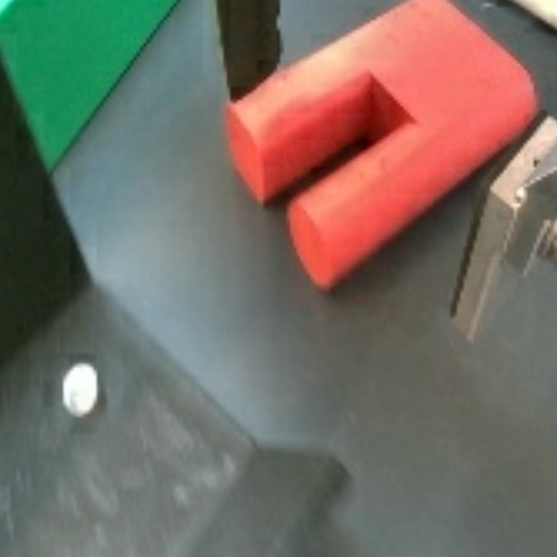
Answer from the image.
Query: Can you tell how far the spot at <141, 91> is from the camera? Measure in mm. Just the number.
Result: 228
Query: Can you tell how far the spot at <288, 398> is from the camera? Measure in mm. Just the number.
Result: 159
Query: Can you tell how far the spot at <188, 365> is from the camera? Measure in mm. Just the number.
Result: 166
